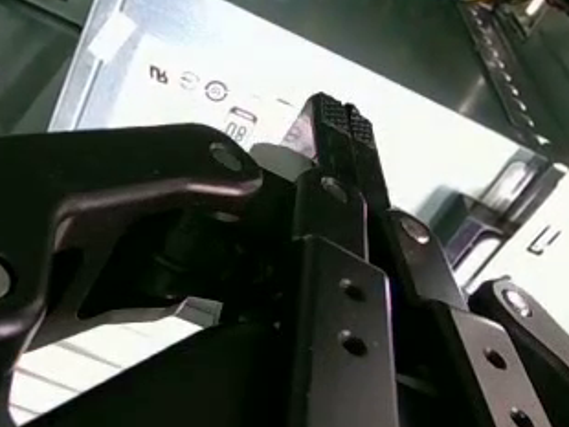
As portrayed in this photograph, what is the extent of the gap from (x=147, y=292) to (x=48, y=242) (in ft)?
0.093

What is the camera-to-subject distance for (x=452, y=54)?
25.5 cm

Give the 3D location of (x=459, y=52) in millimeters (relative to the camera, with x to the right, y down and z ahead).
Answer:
(63, -58, 260)

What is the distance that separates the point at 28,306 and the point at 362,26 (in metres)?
0.181

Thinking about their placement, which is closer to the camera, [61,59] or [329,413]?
[329,413]

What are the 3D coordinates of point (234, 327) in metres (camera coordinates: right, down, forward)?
(-0.006, 0.014, 0.091)

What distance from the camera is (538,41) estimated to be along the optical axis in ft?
0.951

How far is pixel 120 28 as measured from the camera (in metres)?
0.200

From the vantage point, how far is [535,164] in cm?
21.7

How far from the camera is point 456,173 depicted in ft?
0.725

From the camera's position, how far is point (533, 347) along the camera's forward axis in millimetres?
111

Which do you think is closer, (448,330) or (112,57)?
(448,330)

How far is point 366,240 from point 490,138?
0.371 ft

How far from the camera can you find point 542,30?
292 mm

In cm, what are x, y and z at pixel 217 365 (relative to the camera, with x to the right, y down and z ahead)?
(-0.8, 1.7, 8.4)

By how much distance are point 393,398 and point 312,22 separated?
0.154 metres

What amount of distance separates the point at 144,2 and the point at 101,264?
0.116 meters

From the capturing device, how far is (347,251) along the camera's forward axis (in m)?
0.102

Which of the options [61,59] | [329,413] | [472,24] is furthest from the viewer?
[61,59]

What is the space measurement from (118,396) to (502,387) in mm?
46

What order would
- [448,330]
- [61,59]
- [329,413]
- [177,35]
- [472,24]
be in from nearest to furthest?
[329,413], [448,330], [177,35], [472,24], [61,59]

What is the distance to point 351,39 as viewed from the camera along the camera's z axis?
0.217m

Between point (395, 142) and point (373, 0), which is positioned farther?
point (373, 0)
